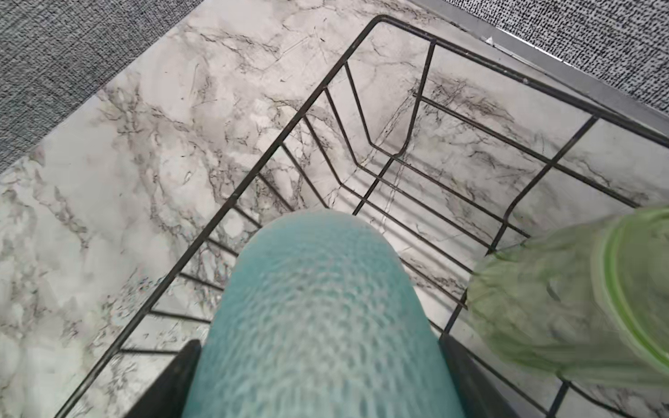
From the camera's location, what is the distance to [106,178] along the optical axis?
1.154ft

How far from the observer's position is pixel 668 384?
0.401 ft

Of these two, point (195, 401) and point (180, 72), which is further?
point (180, 72)

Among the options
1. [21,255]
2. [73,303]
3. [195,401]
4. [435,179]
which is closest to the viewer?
[195,401]

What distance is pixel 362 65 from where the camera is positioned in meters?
0.36

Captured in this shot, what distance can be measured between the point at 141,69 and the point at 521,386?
536mm

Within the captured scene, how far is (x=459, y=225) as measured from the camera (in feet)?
0.96

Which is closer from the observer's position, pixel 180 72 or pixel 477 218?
pixel 477 218

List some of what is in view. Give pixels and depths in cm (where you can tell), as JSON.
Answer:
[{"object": "taller green cup", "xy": [628, 296], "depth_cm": 11.7}, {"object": "light blue cup", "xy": [308, 282]}]

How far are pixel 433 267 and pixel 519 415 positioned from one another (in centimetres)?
22.0

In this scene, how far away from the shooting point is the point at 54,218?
0.34 metres

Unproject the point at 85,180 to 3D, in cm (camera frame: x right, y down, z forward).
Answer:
(-30.8, -3.4, 35.5)

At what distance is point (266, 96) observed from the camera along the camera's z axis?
1.184 feet

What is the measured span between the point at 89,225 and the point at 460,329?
40.2cm

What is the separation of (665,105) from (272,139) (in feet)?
1.32

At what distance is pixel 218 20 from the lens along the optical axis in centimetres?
40.7

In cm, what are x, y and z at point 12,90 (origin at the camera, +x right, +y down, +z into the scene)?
(-44.4, -15.3, 37.9)

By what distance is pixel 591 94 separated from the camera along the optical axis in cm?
33.1
